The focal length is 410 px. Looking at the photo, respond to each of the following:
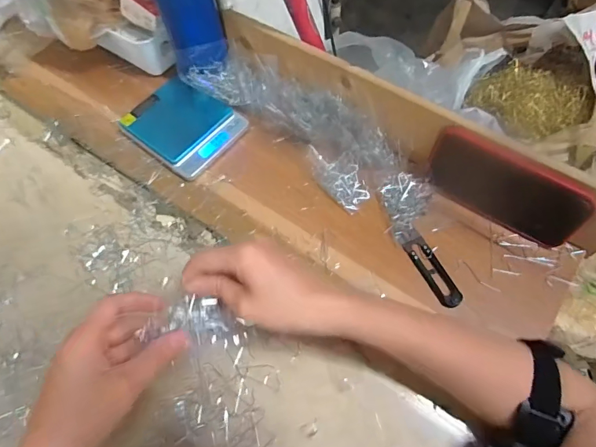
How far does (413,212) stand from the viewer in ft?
1.44

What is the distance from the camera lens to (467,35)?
86.3cm

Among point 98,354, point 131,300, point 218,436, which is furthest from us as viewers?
point 218,436

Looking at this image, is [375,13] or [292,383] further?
[375,13]

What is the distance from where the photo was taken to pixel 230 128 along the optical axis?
50.5 centimetres

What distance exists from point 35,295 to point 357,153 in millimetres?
369

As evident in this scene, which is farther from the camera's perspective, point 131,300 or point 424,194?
point 424,194

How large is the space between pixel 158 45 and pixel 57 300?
0.32m

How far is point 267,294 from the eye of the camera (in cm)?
29.8

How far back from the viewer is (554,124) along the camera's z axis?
0.73 m

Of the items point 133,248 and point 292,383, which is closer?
point 292,383

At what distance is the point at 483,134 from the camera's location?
1.318 feet

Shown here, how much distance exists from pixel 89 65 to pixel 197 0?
0.21 m

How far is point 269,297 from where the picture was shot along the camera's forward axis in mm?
299

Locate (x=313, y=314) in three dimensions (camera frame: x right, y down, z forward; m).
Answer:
(0.012, 0.068, 0.307)

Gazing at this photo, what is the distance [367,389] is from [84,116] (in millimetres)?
466

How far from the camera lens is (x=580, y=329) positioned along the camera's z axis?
1.750 feet

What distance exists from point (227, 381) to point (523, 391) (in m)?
0.25

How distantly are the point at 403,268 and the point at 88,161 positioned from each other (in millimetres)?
386

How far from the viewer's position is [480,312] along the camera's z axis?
39.3 centimetres

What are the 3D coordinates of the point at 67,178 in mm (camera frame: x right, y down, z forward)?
(-267, -52, 496)

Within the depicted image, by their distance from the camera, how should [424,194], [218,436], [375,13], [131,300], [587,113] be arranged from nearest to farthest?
[131,300]
[218,436]
[424,194]
[587,113]
[375,13]

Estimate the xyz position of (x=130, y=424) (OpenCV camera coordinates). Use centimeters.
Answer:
(-14.8, 17.8, 36.8)
